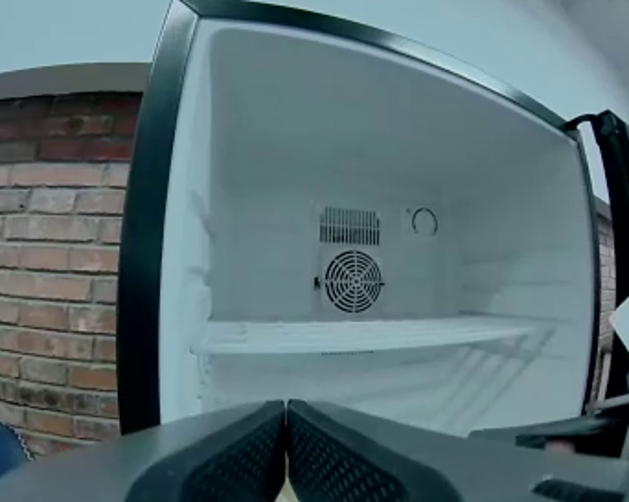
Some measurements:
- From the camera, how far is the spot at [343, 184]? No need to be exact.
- About 38 centimetres from the camera.
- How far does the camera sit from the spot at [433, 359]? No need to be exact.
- 40 centimetres.
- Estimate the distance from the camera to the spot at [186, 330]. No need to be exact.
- Somewhere near 14 centimetres.
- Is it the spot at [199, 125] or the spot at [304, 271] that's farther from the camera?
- Probably the spot at [304, 271].
